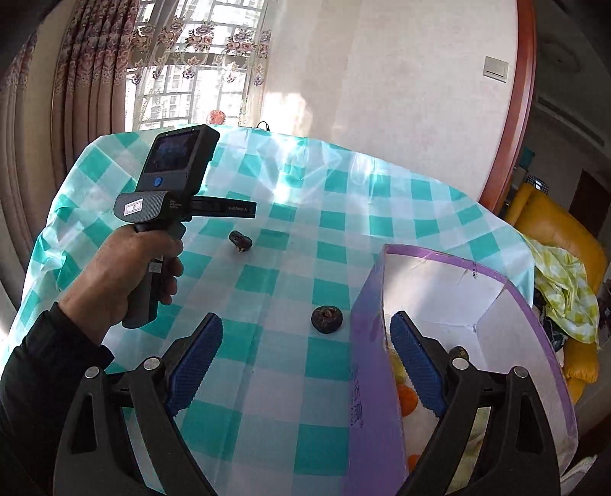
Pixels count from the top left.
Operator: Can you tell me which is farther away, pixel [245, 129] or pixel [444, 274]?
Robot: The farther one is pixel [245, 129].
Operator: Which of the purple box located at [372, 382] and pixel [200, 213] is at the greater distance from the camera?
Robot: It's pixel [200, 213].
Operator: Less than 100 cm from the camera: is that where pixel [385, 234] is? True or false?
Robot: True.
